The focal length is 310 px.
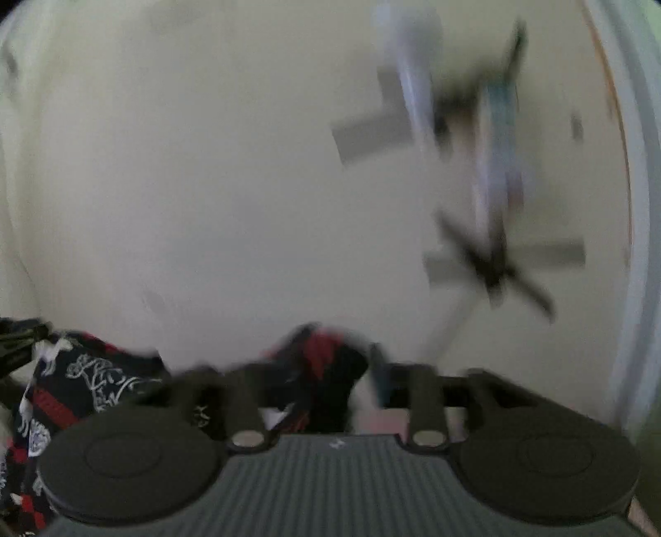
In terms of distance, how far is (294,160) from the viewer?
39.0cm

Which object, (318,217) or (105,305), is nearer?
(318,217)

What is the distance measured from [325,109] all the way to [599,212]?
40.8 cm

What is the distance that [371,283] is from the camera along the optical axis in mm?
400

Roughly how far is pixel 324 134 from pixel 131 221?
14.43 inches

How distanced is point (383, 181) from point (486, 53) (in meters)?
0.239

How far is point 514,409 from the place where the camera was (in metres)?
0.060

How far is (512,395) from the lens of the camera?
6.9cm

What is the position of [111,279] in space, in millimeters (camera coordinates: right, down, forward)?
(-439, 0, 477)

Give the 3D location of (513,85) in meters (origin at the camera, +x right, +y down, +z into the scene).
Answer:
(0.226, -0.250, 0.294)

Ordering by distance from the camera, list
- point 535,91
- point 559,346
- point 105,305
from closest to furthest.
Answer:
point 535,91, point 559,346, point 105,305

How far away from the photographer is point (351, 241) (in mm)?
395

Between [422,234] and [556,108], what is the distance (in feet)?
0.908

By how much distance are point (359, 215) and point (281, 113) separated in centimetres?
18.3

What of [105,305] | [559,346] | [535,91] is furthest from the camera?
[105,305]

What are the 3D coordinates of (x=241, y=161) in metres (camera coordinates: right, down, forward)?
(-0.140, -0.167, 0.402)

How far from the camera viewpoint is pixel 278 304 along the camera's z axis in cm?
42.6

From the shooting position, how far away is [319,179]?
389 millimetres

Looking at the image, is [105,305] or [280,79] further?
[105,305]

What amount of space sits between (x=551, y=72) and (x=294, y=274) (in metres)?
0.482

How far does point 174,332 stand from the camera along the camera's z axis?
0.467 m

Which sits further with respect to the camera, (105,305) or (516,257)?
(105,305)

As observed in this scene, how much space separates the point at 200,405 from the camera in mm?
69
